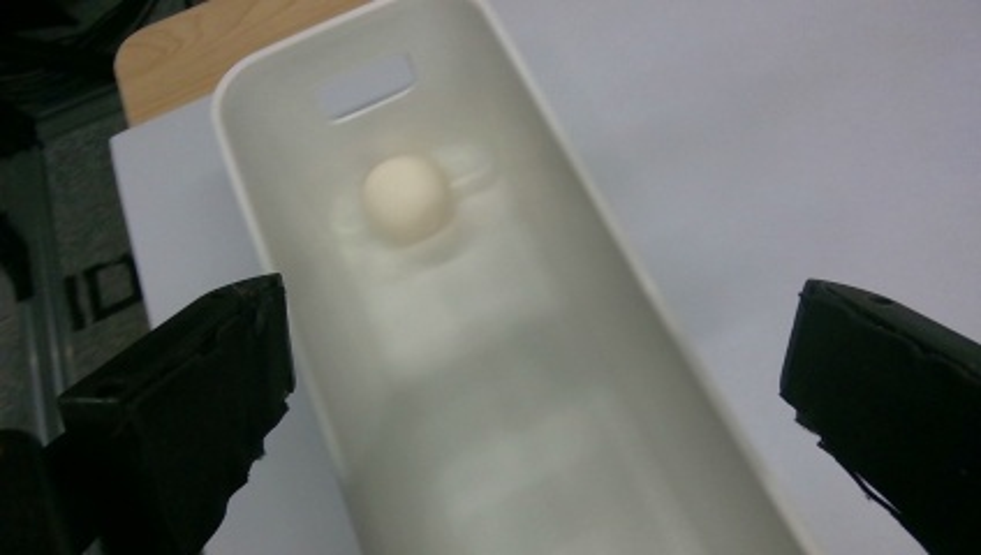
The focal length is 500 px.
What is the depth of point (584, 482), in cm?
20.5
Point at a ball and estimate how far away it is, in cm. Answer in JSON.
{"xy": [403, 200], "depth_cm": 24.3}
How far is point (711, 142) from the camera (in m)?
0.247
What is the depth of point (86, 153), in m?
1.174
